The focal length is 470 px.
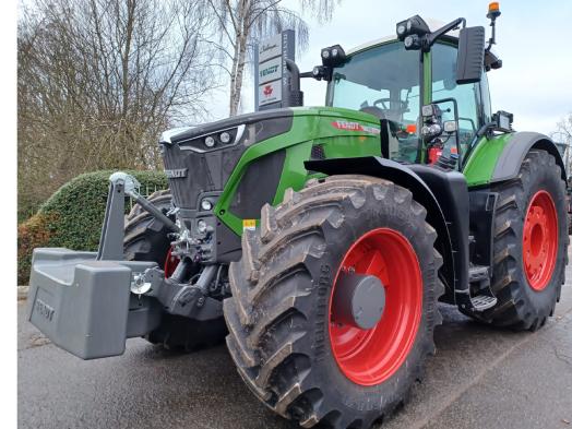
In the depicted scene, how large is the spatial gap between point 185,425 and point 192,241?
40.4 inches

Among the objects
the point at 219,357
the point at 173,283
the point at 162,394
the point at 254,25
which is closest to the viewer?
the point at 173,283

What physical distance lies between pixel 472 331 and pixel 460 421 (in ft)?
5.94

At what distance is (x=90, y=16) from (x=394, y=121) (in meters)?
10.2

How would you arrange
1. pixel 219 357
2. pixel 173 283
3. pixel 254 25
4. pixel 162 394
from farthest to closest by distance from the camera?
pixel 254 25
pixel 219 357
pixel 162 394
pixel 173 283

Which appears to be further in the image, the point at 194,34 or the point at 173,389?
the point at 194,34

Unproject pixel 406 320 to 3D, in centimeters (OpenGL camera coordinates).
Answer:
(72, -63, -277)

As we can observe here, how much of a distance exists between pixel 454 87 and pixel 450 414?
2.54 metres

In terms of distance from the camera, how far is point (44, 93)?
33.5 feet

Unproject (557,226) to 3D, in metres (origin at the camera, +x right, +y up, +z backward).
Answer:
(2.65, -0.12, -4.48)

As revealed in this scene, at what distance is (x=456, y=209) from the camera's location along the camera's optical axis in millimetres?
3135

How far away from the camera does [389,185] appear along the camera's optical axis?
101 inches

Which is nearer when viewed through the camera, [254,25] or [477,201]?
[477,201]

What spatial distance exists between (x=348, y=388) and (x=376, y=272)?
75 cm

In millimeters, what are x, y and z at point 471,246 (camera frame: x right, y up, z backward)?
(1472, -252, -3681)

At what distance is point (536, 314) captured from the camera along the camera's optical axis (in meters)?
3.99

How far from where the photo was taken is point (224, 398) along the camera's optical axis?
2.90m

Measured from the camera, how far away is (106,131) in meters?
10.2

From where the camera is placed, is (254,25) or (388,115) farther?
(254,25)

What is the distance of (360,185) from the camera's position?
2423mm

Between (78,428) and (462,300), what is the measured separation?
2.49 meters

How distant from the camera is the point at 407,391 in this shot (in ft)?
8.62

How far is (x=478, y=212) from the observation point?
3672mm
